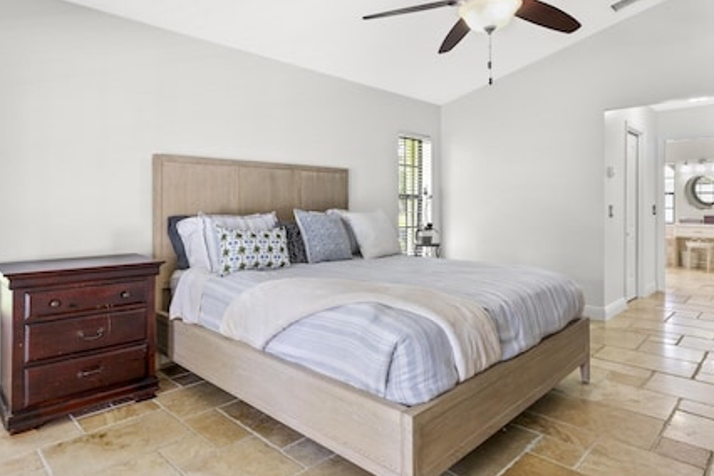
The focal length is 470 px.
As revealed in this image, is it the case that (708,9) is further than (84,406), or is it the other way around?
(708,9)

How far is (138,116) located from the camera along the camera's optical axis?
3278 millimetres

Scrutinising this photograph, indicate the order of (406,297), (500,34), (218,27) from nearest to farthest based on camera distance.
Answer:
1. (406,297)
2. (218,27)
3. (500,34)

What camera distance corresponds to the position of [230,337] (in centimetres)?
266

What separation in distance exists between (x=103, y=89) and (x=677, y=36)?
4.86 metres

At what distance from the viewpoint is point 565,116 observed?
4994 millimetres

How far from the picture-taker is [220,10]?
128 inches

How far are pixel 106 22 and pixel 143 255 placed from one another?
1.65 m

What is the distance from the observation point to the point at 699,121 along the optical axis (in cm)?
623

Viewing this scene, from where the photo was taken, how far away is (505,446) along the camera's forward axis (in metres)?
2.46

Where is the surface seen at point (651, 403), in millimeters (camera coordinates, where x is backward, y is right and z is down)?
(-2963, 1768, 985)

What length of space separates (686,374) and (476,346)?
2290mm

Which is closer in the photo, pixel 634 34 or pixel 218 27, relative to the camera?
pixel 218 27

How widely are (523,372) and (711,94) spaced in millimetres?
3402

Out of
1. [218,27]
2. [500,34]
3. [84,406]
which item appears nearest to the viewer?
[84,406]

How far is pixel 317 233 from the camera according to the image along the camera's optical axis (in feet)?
12.2

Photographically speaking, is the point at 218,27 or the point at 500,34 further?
the point at 500,34

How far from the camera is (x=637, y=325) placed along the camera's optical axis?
15.4ft

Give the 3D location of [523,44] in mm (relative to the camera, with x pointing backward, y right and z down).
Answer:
(-4670, 1677, -1968)

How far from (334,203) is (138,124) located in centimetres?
205

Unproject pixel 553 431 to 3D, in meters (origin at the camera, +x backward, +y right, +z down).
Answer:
(-2.61, 1.04, 1.02)

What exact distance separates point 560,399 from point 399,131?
344 centimetres

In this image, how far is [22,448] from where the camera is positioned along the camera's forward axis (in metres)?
2.35
